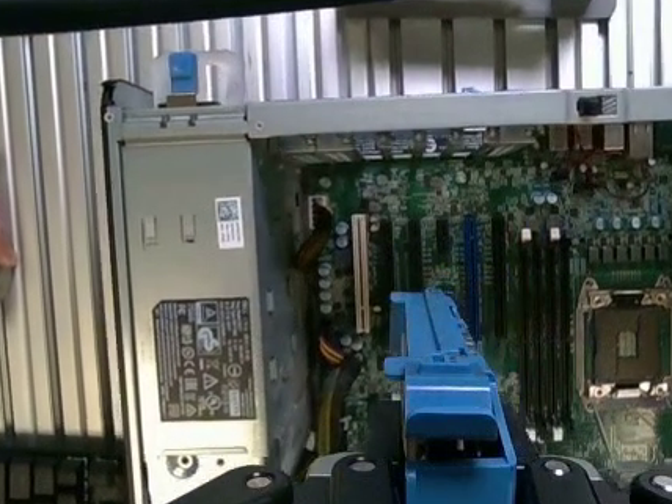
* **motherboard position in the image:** (522, 275)
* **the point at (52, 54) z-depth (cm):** 49
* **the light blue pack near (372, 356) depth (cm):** No light blue pack in view.
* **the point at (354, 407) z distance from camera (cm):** 47
